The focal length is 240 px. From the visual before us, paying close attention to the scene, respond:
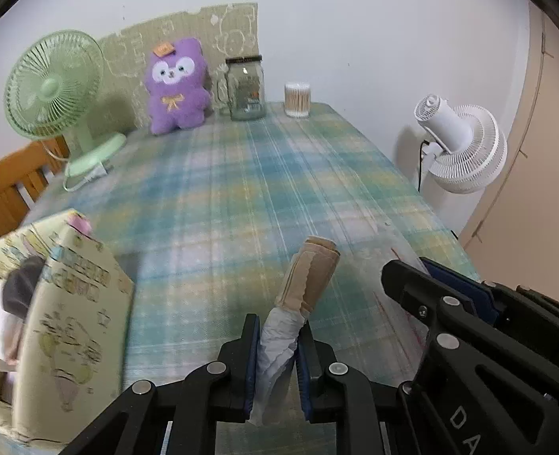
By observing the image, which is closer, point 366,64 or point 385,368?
point 385,368

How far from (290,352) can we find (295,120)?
47.1cm

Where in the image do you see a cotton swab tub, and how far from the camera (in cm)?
(297,100), 46.4 cm

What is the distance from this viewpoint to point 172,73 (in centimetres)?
39.5

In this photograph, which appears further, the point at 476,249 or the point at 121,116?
the point at 476,249

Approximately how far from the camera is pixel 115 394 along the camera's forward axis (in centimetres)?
11.5

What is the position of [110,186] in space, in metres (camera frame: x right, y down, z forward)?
(-0.276, -0.077, 0.329)

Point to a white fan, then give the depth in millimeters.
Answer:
[461,148], 495 millimeters

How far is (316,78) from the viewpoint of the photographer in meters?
0.54

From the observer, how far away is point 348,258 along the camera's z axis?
21.8 cm

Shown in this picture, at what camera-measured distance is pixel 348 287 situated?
0.20 m

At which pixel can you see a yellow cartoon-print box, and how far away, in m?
[72, 310], 0.101 m

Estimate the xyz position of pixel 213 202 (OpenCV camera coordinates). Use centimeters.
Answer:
(-7.7, -3.0, 27.9)

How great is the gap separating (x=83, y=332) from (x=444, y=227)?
361 millimetres

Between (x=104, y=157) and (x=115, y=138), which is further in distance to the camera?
(x=115, y=138)

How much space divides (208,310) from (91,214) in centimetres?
25.5

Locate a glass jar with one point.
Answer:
[247, 88]

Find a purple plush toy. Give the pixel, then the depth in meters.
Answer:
(178, 84), 0.405 meters

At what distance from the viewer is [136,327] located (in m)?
0.17

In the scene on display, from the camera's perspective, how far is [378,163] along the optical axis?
1.148 ft

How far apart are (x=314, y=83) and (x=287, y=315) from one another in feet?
2.02

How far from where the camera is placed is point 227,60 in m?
0.39

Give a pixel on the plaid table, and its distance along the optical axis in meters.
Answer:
(271, 171), 0.324 meters
